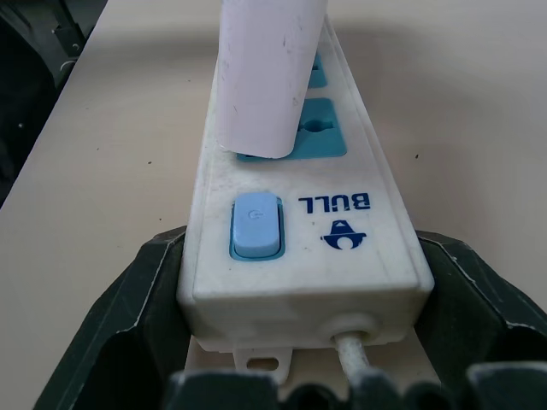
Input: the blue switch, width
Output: Around 0.011 meters.
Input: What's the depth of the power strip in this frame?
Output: Around 0.071 meters.
